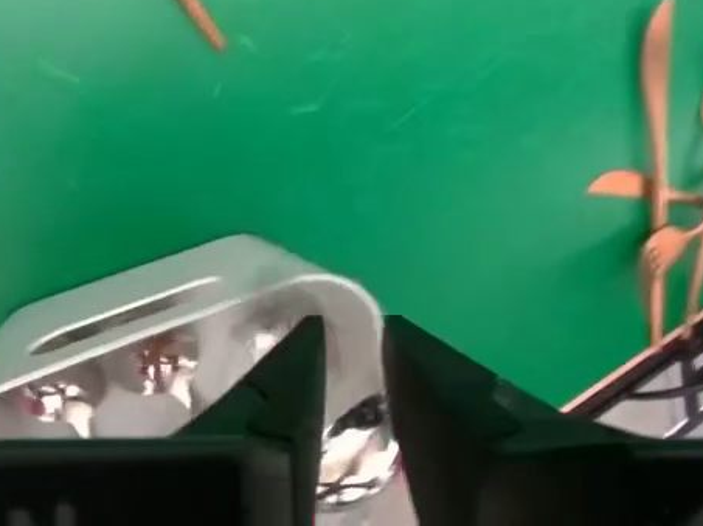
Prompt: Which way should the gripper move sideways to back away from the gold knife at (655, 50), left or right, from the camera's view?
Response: left

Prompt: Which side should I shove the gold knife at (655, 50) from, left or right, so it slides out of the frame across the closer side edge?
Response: left

